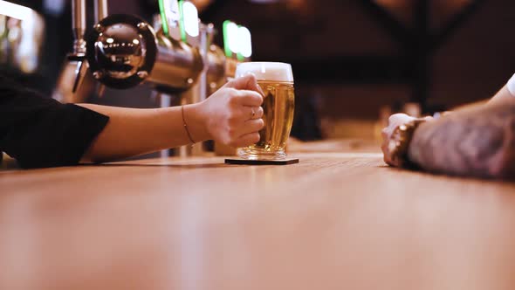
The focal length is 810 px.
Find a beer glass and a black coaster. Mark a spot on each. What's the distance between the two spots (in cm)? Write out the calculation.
Beer glass: pixel (271, 108), depth ≈ 114.4 cm
Black coaster: pixel (262, 162), depth ≈ 110.1 cm
Difference in the image plane ≈ 7.6 cm
Depth difference = 114.4 - 110.1 = 4.3 cm
Distance = √(difference in the image plane² + depth difference²) = √(7.6² + 4.3²) = 8.7 cm
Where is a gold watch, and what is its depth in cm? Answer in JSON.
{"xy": [402, 142], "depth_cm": 98.5}
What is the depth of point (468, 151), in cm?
81.7
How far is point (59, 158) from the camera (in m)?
1.105
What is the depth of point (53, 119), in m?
1.123
